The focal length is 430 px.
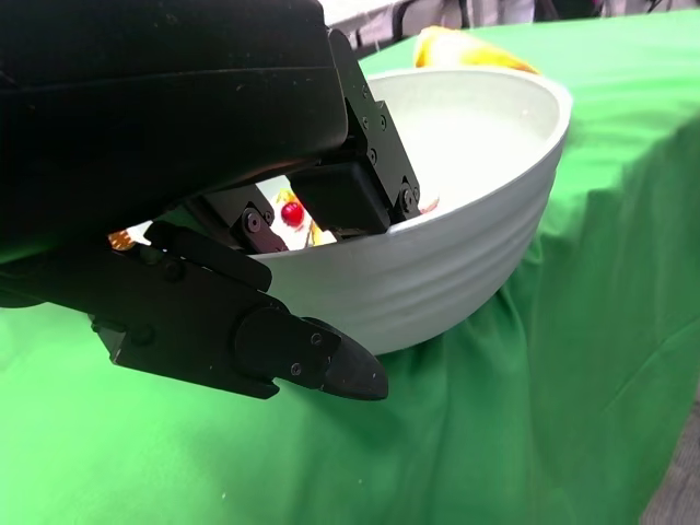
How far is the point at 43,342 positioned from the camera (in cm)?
28.8

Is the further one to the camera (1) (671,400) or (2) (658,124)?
(1) (671,400)

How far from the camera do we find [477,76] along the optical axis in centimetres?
24.1

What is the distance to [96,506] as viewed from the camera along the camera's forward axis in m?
0.182

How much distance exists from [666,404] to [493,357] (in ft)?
1.285

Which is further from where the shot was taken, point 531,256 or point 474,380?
point 531,256

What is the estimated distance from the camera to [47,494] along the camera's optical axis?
0.192 m

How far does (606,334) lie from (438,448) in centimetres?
23.6

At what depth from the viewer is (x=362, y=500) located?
0.166 metres

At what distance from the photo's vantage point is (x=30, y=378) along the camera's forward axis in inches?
10.27

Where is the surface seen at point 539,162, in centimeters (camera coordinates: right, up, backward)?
(5.4, 3.0, -12.7)

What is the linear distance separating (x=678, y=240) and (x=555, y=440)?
0.210m

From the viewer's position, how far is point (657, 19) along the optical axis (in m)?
0.591

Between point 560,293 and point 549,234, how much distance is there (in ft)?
0.147

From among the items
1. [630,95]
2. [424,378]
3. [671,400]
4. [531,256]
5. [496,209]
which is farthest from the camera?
[671,400]

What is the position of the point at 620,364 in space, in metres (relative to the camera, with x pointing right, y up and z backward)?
(0.245, -0.094, -0.395)

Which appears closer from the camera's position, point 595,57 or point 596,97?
point 596,97

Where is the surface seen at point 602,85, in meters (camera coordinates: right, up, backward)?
(0.251, 0.183, -0.435)

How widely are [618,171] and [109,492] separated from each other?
0.360m

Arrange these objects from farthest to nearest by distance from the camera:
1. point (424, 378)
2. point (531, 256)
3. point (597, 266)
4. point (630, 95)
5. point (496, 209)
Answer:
point (630, 95) > point (597, 266) > point (531, 256) > point (424, 378) > point (496, 209)

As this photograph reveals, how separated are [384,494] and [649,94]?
1.396 feet

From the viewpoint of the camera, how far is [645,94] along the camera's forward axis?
39.5cm

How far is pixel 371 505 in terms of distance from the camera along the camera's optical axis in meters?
0.166
